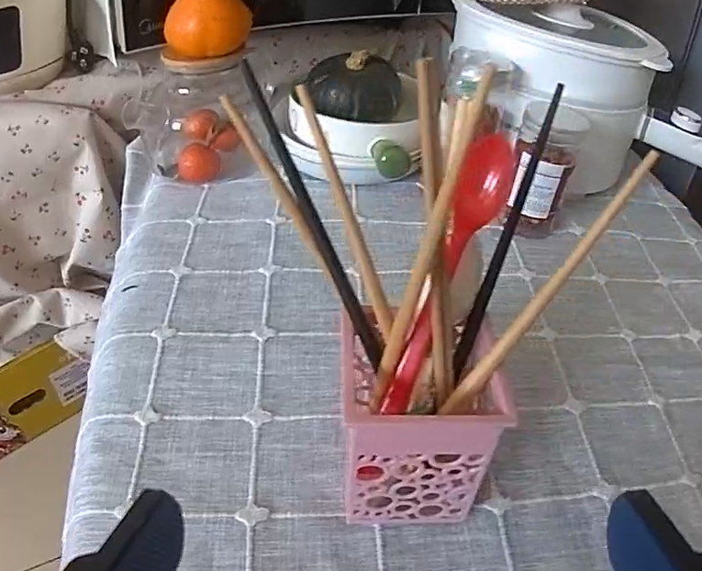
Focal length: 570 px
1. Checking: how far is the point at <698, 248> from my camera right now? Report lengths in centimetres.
52.6
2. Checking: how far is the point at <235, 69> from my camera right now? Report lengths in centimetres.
51.6
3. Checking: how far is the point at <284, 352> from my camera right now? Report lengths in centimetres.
39.0
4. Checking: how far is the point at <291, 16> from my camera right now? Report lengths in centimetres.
60.8
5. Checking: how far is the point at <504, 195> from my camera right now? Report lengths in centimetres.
25.1
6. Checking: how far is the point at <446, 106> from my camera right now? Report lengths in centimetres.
49.5
